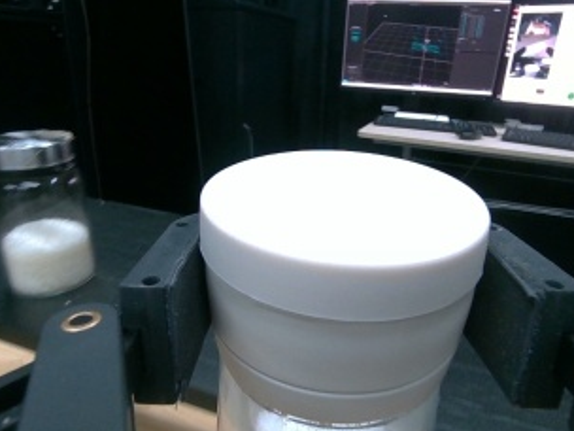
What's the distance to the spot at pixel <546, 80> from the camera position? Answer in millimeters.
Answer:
1580 mm
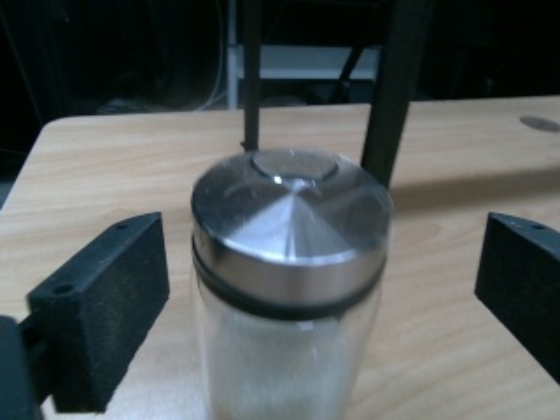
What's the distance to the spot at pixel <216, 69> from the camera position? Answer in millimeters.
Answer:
1935 mm
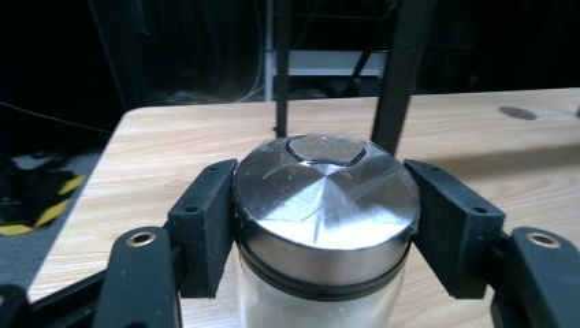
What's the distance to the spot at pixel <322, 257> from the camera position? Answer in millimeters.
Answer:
67 mm
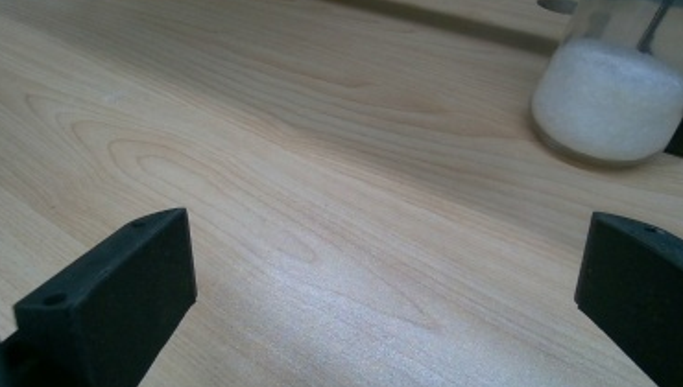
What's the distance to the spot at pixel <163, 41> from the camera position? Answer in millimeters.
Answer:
210 mm
